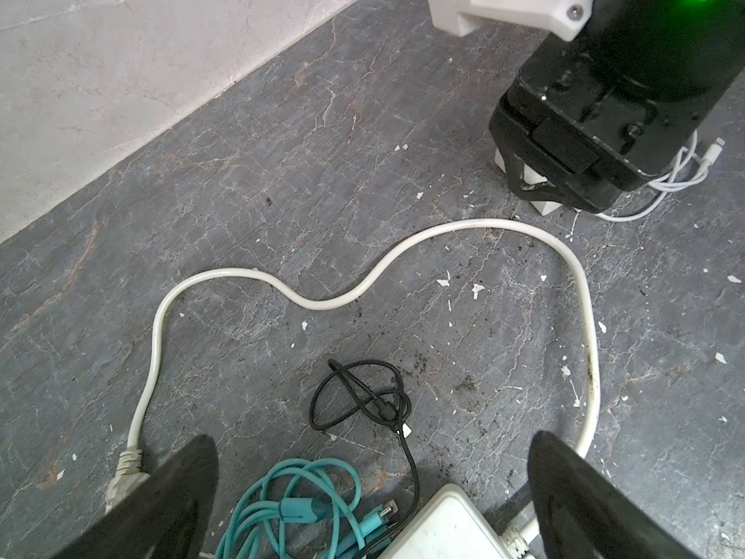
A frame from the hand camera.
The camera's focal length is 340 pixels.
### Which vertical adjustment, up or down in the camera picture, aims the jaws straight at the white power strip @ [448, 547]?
Down

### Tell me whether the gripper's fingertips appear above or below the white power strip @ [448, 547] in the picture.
Above

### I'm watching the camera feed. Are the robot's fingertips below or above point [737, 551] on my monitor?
Above

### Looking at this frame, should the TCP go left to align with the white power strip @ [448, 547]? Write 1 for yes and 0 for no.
0

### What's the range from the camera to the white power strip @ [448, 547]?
Approx. 16.9cm

